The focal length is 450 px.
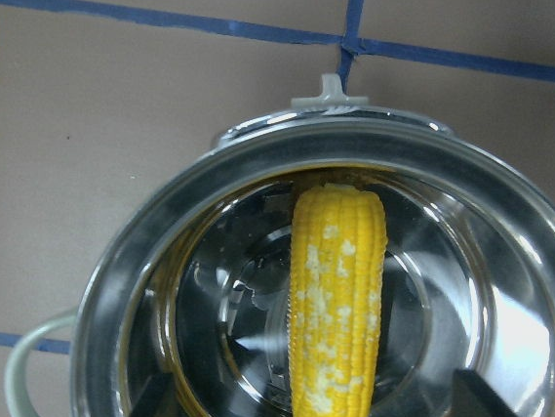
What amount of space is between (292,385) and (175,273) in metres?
0.091

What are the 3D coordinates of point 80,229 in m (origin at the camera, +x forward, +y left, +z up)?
(0.320, 0.140, -0.015)

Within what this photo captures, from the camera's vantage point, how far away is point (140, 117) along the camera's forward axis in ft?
1.019

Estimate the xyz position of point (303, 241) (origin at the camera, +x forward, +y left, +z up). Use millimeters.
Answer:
(233, -14, -17)

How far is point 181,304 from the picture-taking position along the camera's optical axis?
9.98 inches

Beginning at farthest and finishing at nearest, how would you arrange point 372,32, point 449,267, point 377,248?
point 372,32, point 449,267, point 377,248

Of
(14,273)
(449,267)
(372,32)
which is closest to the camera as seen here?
(449,267)

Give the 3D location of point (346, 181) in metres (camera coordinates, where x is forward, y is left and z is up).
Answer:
(0.236, -0.036, 0.014)

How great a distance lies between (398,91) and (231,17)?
12.1 centimetres

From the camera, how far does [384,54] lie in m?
0.304

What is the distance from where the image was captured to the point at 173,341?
25.0 centimetres

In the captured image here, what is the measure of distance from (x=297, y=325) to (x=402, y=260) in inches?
3.16

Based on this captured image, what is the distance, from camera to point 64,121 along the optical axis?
31.1 centimetres

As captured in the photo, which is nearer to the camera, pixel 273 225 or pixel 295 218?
pixel 295 218

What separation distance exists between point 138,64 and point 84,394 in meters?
0.210

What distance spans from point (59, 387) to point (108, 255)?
0.212 meters

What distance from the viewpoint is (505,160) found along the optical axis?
1.020 ft

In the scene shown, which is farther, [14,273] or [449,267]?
[14,273]

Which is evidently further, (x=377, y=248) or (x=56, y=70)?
(x=56, y=70)

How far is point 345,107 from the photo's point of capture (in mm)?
190

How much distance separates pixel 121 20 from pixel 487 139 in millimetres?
258

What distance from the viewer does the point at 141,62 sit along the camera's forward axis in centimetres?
30.6

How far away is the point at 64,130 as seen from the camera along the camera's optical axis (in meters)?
0.312
